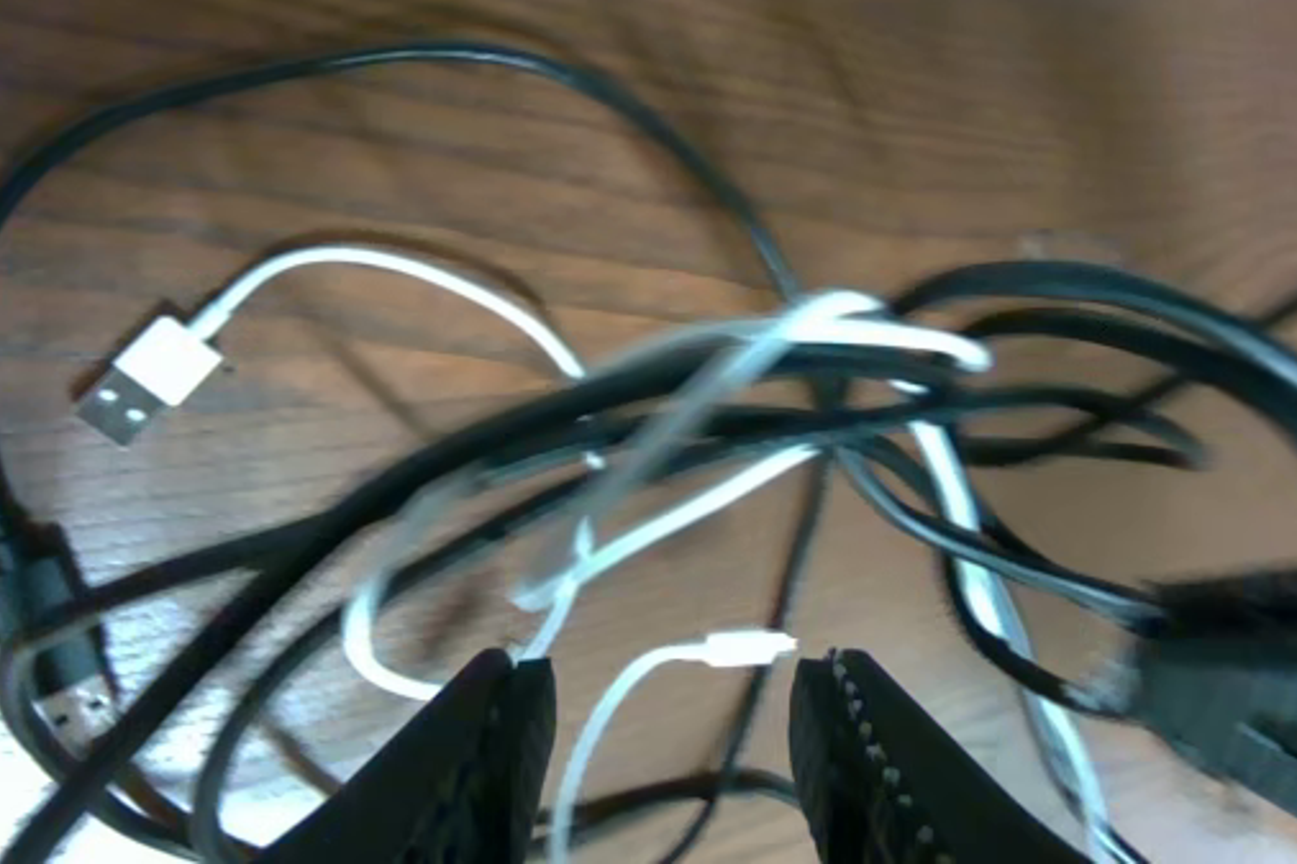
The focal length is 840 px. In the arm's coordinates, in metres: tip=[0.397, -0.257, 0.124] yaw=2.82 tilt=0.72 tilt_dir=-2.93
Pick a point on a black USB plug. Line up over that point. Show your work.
Black USB plug: at (29, 580)
Where the gripper would land: (343, 491)
Offset right in the image ≈ -0.061 m
Offset up in the image ≈ -0.010 m
Image right, in the arm's axes = (cos(yaw), sin(yaw)) = (cos(2.82), sin(2.82)) = (-0.949, 0.316)
Image up, in the arm's axes = (-sin(yaw), cos(yaw)) = (-0.316, -0.949)
Move = offset right * image right + offset up * image up = -0.061 * (-0.949, 0.316) + (-0.010) * (-0.316, -0.949) = (0.061, -0.010) m
Goal = tip + move = (0.397, -0.257) + (0.061, -0.010) = (0.458, -0.267) m
Length of the move = sqrt(0.061^2 + (-0.010)^2) = 0.062 m
Lined up before moving (within 0.02 m)? 0.062 >= 0.02, so no
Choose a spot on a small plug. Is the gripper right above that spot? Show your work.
Small plug: at (165, 362)
Where the gripper would land: (343, 491)
Offset right in the image ≈ -0.035 m
Offset up in the image ≈ 0.033 m
Image right, in the arm's axes = (cos(yaw), sin(yaw)) = (cos(2.82), sin(2.82)) = (-0.949, 0.316)
Image up, in the arm's axes = (-sin(yaw), cos(yaw)) = (-0.316, -0.949)
Move = offset right * image right + offset up * image up = -0.035 * (-0.949, 0.316) + 0.033 * (-0.316, -0.949) = (0.023, -0.042) m
Goal = tip + move = (0.397, -0.257) + (0.023, -0.042) = (0.420, -0.299) m
Length of the move = sqrt(0.023^2 + (-0.042)^2) = 0.048 m
Lined up (within 0.02 m)? 0.048 >= 0.02, so no
